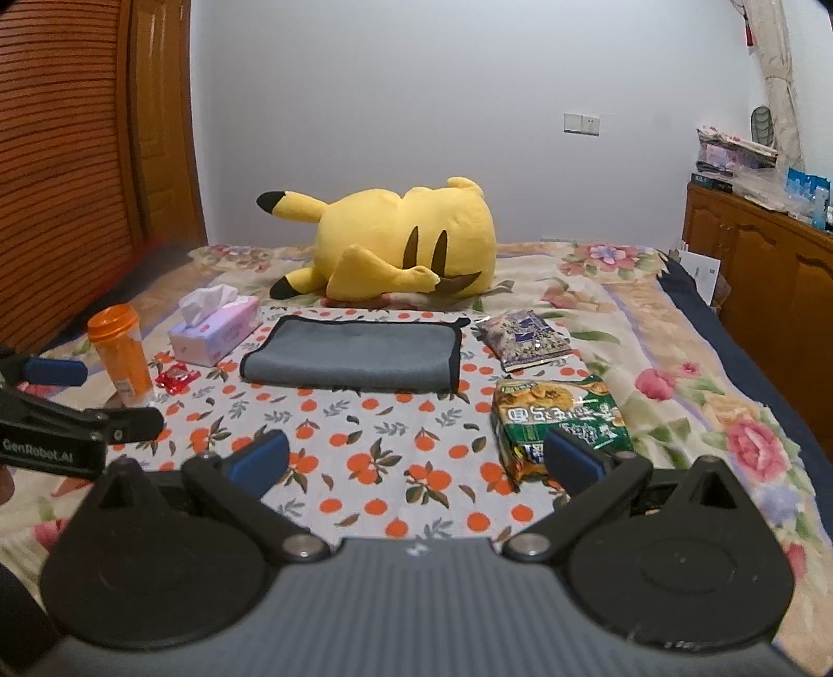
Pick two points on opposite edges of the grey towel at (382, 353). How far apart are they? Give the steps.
True size ≈ 30.9 cm
Opposite edges: (251, 352), (459, 355)
Size in the image = √((459 − 251)² + (355 − 352)²) = 208 px
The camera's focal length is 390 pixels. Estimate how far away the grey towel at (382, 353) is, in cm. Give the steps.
Distance from the camera = focal length × true size / size in the image = 390 × 30.9 / 208 = 57.9 cm
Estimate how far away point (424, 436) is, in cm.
41.5
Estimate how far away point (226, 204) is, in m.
1.860
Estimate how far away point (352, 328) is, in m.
0.631
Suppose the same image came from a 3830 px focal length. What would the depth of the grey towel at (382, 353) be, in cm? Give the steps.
Distance from the camera = focal length × true size / size in the image = 3830 × 30.9 / 208 = 569.0 cm
